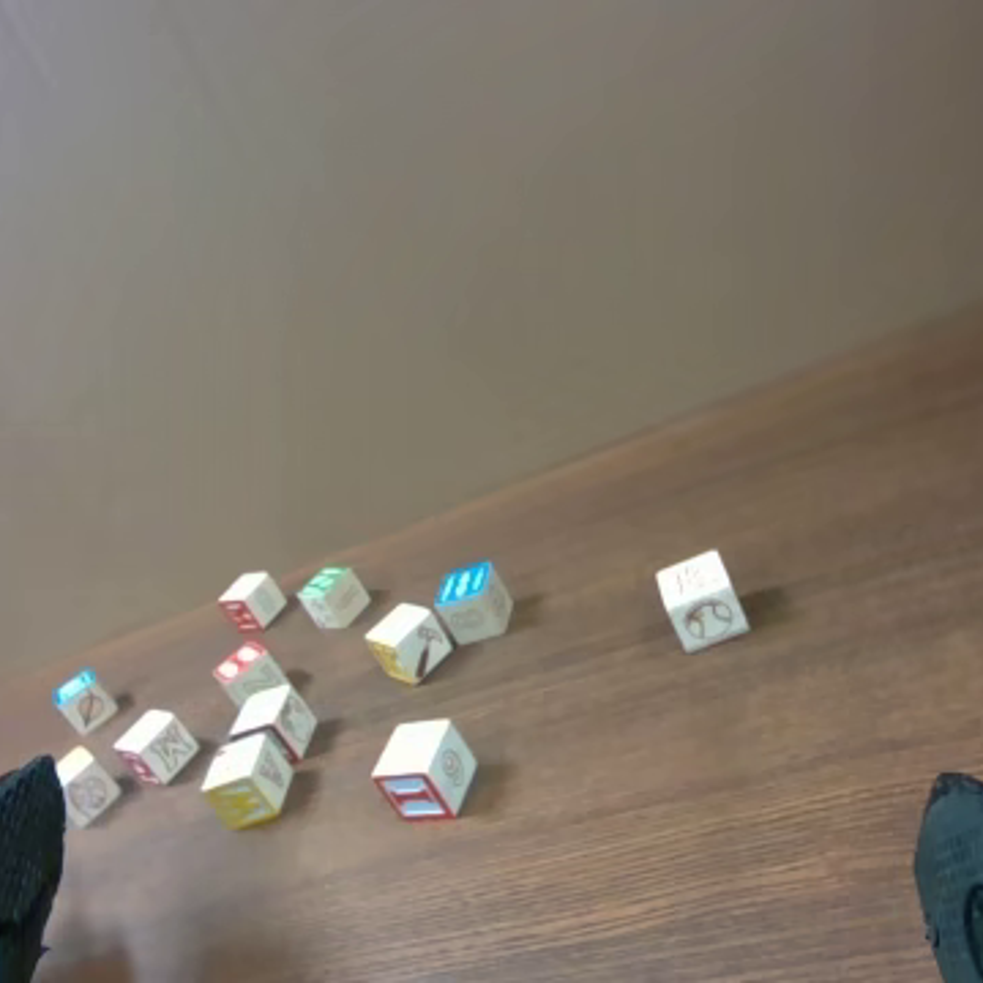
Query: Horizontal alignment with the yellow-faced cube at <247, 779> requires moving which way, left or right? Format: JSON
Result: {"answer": "left"}
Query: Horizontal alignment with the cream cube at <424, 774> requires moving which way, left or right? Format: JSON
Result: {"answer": "left"}
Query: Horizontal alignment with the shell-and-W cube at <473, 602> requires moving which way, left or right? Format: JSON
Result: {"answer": "left"}
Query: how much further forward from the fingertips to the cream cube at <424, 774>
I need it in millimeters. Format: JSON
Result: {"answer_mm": 211}
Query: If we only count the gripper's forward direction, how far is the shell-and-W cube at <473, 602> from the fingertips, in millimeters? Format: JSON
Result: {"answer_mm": 334}
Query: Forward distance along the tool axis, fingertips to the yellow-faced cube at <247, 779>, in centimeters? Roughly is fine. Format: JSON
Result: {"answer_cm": 25}
